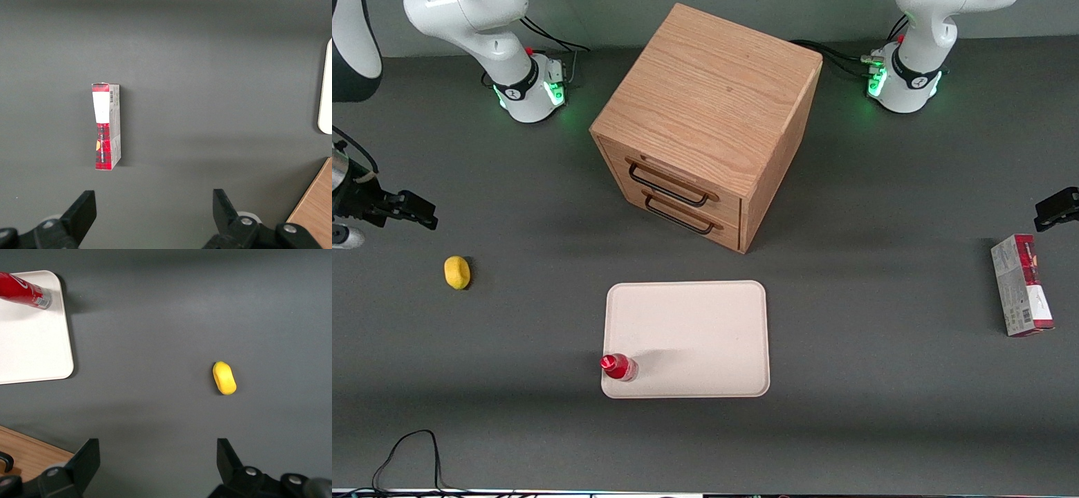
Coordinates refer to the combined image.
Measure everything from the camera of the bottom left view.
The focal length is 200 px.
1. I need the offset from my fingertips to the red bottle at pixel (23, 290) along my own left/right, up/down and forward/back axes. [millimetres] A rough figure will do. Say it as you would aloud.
Left two hundred seventy-six millimetres, then up one hundred eighty-six millimetres, then forward two hundred fifty-nine millimetres.
